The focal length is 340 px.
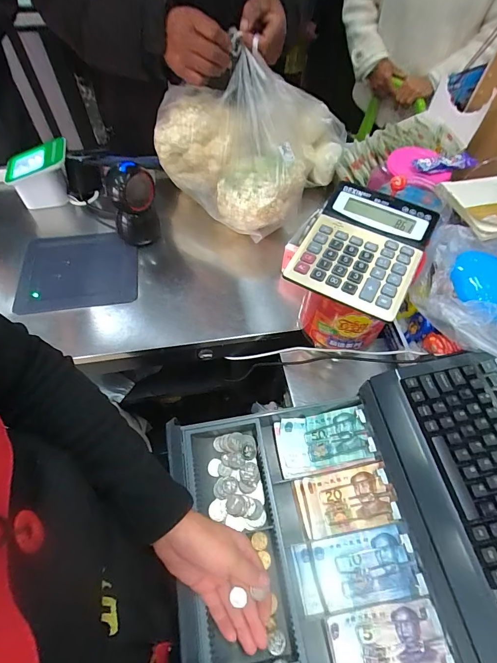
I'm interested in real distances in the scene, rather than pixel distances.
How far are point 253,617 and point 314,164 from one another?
0.797m

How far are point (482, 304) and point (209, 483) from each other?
41.3 cm

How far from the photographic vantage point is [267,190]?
0.661 m

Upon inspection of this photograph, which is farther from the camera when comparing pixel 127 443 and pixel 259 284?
pixel 259 284

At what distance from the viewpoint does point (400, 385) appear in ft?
1.463

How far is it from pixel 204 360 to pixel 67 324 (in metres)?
0.274

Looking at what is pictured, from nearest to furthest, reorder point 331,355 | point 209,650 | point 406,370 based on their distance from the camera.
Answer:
point 209,650 → point 406,370 → point 331,355

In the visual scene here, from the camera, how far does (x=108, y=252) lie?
73.0 centimetres

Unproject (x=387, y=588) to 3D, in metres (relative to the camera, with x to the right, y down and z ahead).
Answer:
(0.159, 0.294, 0.388)

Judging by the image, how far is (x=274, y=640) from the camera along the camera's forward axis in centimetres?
36.8

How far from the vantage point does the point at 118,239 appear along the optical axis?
0.735m

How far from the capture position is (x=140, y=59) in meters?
0.646

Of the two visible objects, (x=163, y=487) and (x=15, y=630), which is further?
(x=163, y=487)

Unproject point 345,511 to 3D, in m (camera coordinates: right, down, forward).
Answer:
(0.124, 0.231, 0.437)

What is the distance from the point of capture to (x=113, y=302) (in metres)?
0.673

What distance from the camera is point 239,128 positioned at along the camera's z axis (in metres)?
0.674

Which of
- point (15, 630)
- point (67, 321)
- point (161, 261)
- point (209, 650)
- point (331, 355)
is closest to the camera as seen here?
point (15, 630)

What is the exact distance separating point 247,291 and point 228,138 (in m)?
0.303

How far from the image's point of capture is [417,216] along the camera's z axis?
463mm

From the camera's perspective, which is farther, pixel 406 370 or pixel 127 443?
pixel 406 370

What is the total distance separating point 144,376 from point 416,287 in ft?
1.924

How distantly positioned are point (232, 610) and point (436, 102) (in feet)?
3.217

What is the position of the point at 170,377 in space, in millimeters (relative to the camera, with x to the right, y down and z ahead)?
(-181, 106, 791)
